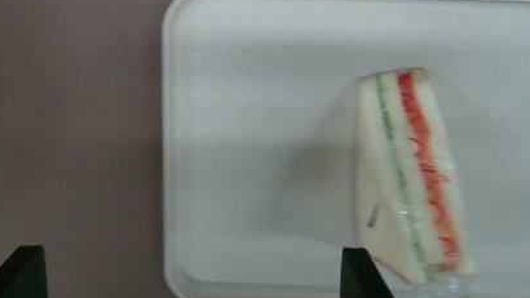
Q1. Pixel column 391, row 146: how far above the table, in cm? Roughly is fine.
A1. It's 5 cm up.

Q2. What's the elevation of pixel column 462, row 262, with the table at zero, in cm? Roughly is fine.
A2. It's 10 cm up.

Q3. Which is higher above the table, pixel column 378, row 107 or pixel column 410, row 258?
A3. Pixel column 410, row 258 is higher.

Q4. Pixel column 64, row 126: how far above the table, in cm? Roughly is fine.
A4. Its height is 0 cm.

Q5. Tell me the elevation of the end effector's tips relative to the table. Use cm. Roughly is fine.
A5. I'd estimate 22 cm.

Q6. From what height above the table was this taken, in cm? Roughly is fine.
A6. The camera is at 37 cm.

